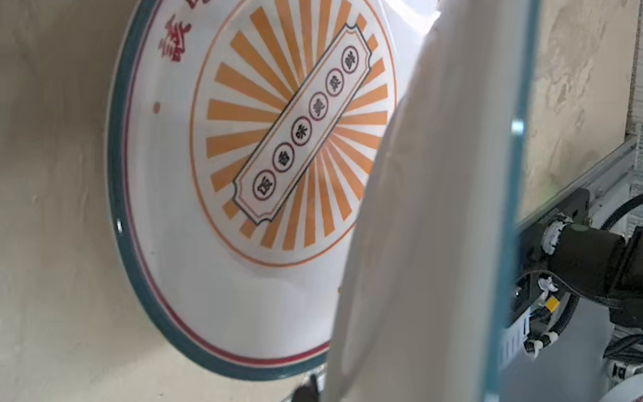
Operator: Give the 3D distance separating the point at (177, 134) and the point at (13, 46).
Robot: 0.054 m
Operator: Estimate the distance that separates the point at (270, 151) and the point at (397, 2).
Robot: 0.100 m
Operator: How far off is the point at (608, 42) from whoever took this picture?
Robot: 0.534 m
Operator: Camera distance of the point at (13, 46)?
Robot: 0.154 m
Operator: Identify the one closer to the camera: the point at (270, 151) or the point at (10, 104).
Robot: the point at (10, 104)
Operator: As seen in the photo, which lies farther from the camera: the point at (397, 2) or the point at (226, 160)?
Robot: the point at (397, 2)
